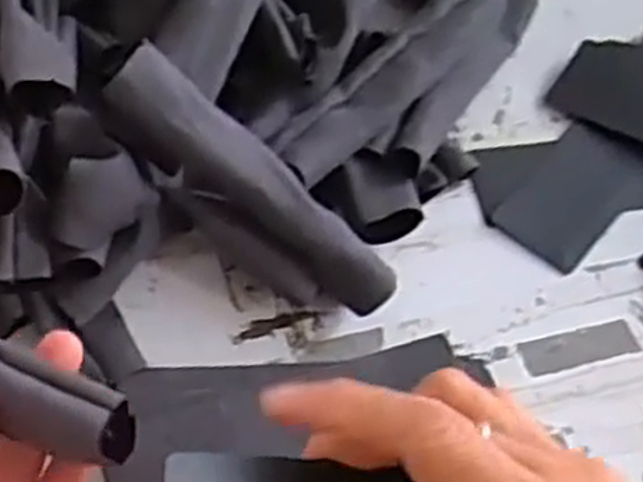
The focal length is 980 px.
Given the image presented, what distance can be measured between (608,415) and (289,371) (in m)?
0.137

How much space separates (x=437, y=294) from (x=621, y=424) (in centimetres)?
9.4

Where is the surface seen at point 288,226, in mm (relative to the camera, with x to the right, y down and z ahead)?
(-15, -6, 420)

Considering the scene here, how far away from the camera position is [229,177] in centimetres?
41.2

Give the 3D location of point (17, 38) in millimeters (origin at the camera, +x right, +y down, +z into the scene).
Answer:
(-125, -84, 399)

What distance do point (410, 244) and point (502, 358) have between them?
0.225 feet

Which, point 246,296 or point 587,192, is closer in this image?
point 246,296

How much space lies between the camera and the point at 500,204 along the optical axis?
49.0cm

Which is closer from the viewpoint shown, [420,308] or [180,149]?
[180,149]

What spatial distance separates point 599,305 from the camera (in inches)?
18.47

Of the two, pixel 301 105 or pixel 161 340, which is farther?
pixel 301 105

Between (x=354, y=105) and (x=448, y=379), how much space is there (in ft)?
0.673

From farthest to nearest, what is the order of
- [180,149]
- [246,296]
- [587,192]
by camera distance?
[587,192] > [246,296] > [180,149]

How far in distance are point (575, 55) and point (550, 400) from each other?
7.64 inches

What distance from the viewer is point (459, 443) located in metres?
0.255

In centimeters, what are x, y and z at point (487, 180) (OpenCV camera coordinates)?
(7.8, -2.8, 49.7)

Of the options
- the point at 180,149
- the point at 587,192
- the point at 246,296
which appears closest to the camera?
the point at 180,149

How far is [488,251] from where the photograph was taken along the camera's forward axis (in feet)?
1.563

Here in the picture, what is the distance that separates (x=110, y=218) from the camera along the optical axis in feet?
1.329

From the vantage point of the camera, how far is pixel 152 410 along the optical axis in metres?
0.396

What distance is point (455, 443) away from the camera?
0.255m

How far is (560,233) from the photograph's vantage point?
48.4 centimetres

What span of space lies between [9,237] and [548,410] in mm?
242
